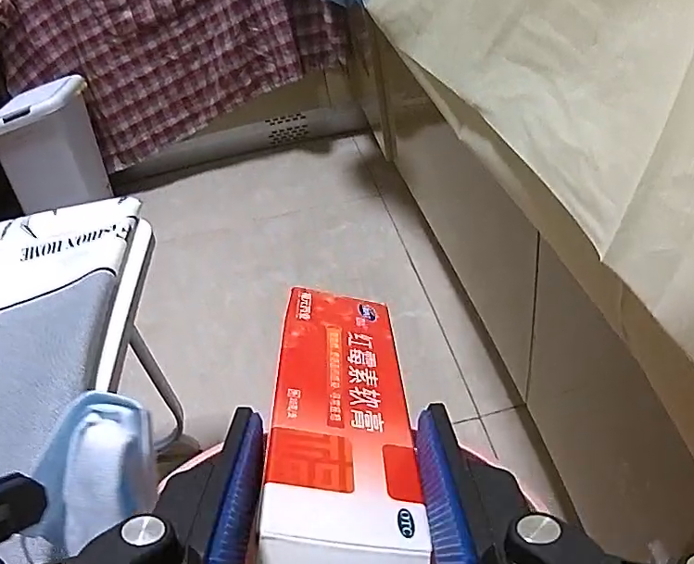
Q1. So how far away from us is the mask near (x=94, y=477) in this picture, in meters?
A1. 0.178 m.

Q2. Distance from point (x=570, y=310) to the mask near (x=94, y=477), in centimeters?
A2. 31.8 cm.

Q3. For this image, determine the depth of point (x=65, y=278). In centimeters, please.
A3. 43.8 cm.

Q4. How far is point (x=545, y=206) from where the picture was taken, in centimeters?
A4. 22.0 cm.

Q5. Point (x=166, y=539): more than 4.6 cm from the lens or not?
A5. Yes.

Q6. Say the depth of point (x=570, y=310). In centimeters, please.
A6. 37.6 cm.

